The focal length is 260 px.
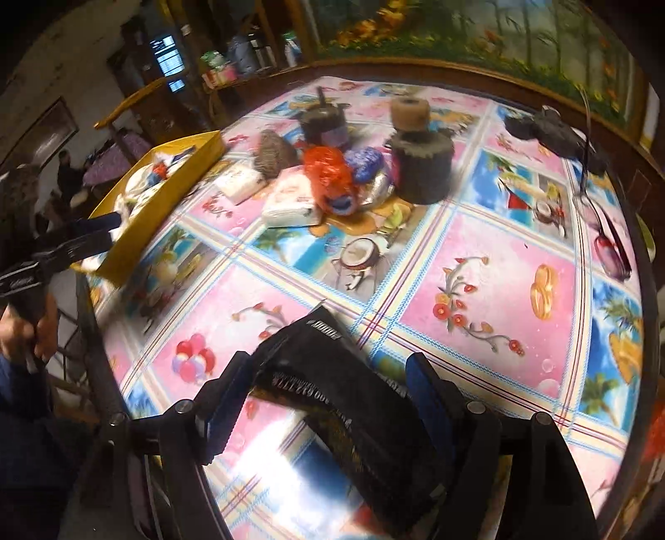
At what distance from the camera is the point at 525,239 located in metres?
0.18

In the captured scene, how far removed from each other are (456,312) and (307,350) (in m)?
0.10

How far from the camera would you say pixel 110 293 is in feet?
0.85

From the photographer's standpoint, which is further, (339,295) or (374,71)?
(374,71)

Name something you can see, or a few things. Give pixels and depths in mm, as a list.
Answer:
- black foil packet (332,398): 114 mm

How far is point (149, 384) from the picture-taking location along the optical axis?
0.17 meters

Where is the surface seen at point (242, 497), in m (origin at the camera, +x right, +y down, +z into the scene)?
(-0.056, 0.137, 0.116)

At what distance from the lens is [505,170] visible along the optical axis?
230 millimetres

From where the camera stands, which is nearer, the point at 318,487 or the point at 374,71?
the point at 318,487

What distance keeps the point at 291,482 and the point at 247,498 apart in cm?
3.5

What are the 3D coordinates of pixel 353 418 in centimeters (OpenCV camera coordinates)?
(1.2, 6.1, 10.8)

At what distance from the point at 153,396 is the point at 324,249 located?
0.20 m

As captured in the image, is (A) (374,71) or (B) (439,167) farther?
(A) (374,71)

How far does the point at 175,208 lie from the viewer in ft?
1.06

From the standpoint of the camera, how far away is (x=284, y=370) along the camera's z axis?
12.6 cm

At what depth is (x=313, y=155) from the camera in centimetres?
20.1

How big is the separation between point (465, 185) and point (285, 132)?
12.38 inches

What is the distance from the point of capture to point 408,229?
0.681ft
